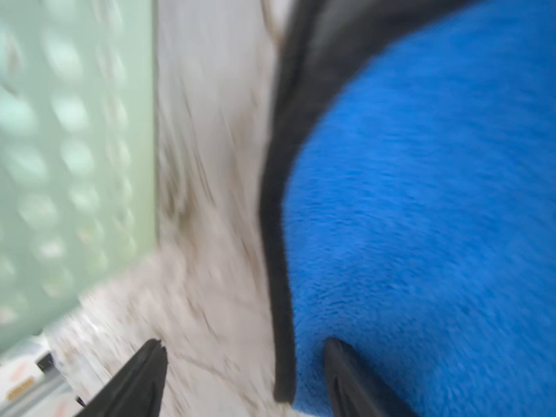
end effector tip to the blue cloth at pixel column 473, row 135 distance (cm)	10
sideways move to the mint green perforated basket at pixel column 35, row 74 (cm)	left: 6
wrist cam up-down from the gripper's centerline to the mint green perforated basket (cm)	up: 9
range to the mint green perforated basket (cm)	6
